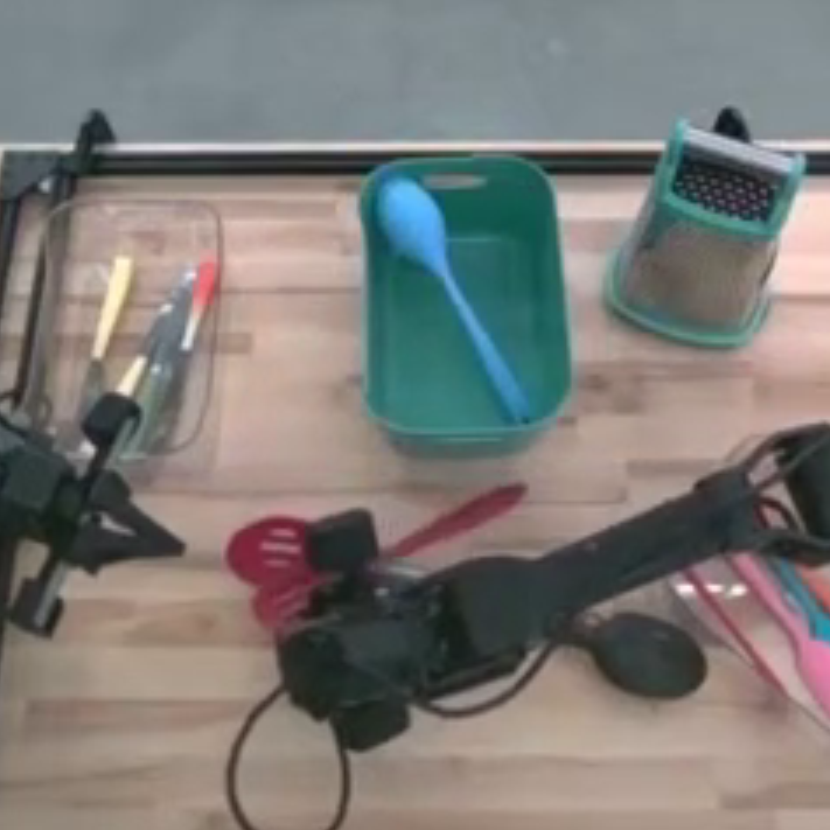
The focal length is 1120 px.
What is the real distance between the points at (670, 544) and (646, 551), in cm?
1.7
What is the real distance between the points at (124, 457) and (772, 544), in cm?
50.4
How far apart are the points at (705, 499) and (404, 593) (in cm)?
22.3
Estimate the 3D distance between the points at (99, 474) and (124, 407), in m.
0.06
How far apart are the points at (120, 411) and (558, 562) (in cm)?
35.4
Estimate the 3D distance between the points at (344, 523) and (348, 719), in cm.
15.4
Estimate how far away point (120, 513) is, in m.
0.84
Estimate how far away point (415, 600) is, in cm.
78.4
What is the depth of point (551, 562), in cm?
75.4
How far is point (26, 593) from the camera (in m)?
0.80
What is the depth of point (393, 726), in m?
0.90
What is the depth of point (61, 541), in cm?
82.6
